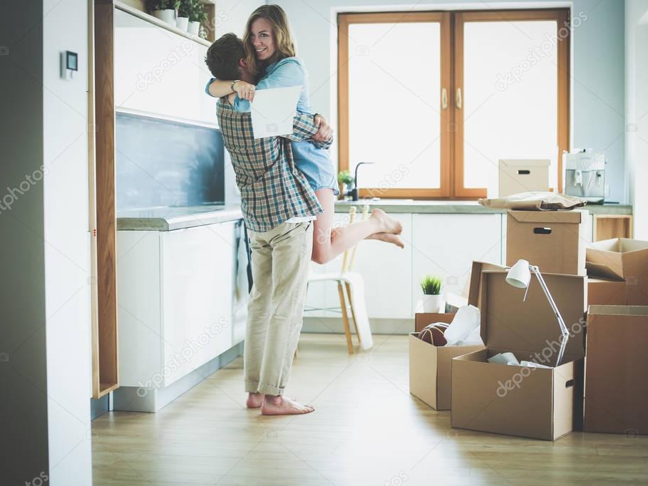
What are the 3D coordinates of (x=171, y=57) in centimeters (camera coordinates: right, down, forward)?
(-73, -89, 367)

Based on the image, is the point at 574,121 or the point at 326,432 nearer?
the point at 326,432

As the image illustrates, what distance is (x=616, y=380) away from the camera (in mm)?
2840

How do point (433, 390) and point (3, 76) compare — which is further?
point (433, 390)

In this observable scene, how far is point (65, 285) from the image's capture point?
199 centimetres

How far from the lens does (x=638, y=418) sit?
2.84 m

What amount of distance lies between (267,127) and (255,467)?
122 cm

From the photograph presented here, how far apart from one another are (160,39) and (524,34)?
2757 mm

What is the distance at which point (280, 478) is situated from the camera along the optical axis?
240 cm

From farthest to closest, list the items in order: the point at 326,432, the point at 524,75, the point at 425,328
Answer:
the point at 524,75 → the point at 425,328 → the point at 326,432

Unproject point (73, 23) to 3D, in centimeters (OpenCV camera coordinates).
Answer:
(-66, -58, 202)

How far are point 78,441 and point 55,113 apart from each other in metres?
0.87

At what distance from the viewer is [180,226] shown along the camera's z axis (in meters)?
3.20

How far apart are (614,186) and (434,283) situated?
180 cm

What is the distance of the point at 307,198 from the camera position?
3.05 meters

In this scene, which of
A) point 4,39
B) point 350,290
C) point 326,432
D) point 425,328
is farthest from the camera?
point 350,290

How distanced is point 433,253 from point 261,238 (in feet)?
6.02

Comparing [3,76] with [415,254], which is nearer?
[3,76]

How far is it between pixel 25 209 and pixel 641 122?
383 cm

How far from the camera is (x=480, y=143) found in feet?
17.4

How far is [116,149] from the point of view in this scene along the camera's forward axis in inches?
138

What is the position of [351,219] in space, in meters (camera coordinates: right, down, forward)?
(0.15, -0.13, 4.20)

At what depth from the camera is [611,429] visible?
286 centimetres
